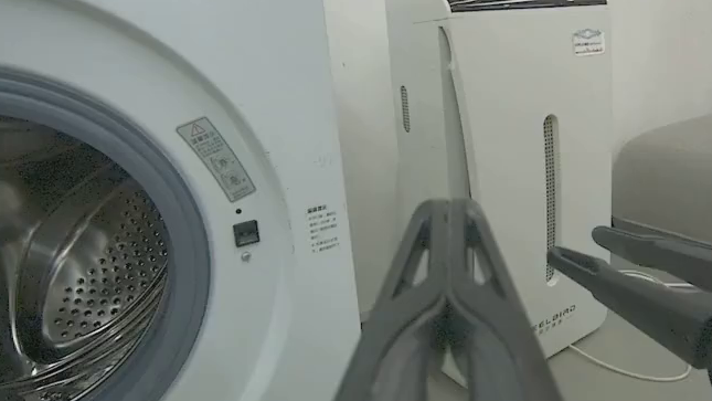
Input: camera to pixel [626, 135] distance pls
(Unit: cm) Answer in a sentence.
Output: Pixel [626, 135] appears at a camera distance of 140.6 centimetres.
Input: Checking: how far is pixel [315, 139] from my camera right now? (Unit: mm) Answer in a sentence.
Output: Looking through the camera, pixel [315, 139] is about 519 millimetres away.
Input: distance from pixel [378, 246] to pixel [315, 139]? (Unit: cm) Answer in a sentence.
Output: A string stretched from pixel [378, 246] to pixel [315, 139] would measure 68.0 centimetres.
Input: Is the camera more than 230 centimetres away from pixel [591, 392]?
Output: no
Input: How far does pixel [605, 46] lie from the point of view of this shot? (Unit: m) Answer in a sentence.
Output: From the lens, pixel [605, 46] is about 0.868 metres away.
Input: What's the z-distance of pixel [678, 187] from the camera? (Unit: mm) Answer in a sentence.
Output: From where the picture was taken, pixel [678, 187] is about 1130 millimetres away.
